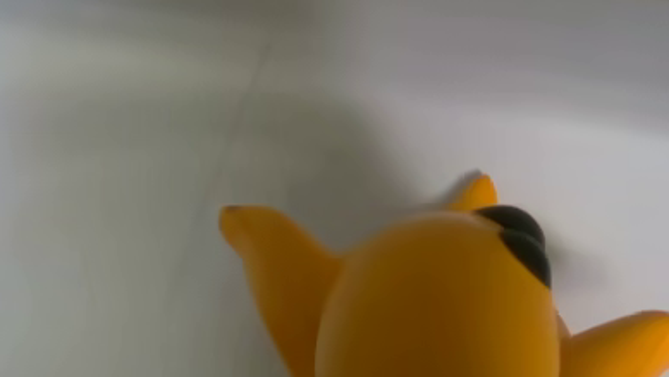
As far as I can tell, the orange plush toy located at (442, 338) is 69 mm from the camera.
The direct distance between point (661, 298) and the orange plush toy located at (442, 338) works out to 109 mm.
Straight-line distance, point (255, 353) to point (284, 178): 54 mm.
The actual distance between point (389, 142) and point (503, 207) is close to 42 mm.
The depth of point (279, 64) is 199 mm.
The z-distance from the camera to point (389, 142) is 180 mm.
The real-world distance between point (279, 64) and point (212, 229) is approximately 63 mm.
As far as I can tell, point (284, 178) is 182 mm from the camera.
